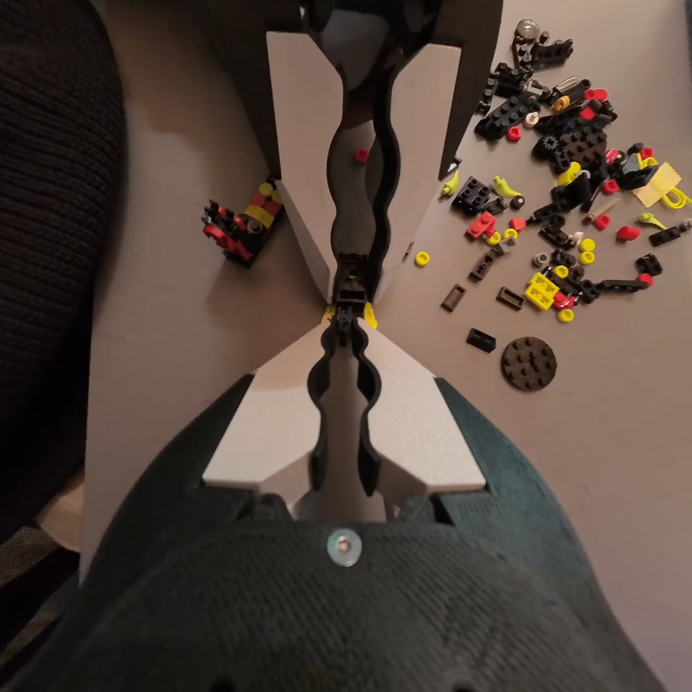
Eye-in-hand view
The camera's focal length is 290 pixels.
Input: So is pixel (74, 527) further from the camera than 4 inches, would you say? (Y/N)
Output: Y
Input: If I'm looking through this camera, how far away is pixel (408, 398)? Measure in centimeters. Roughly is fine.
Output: 9 centimeters
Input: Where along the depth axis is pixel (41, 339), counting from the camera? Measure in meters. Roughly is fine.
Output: 0.14 meters
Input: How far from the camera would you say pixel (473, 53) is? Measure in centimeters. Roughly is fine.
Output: 10 centimeters
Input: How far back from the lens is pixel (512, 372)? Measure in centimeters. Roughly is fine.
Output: 17 centimeters
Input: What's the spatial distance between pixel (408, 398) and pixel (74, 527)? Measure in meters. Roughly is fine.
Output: 0.24 meters
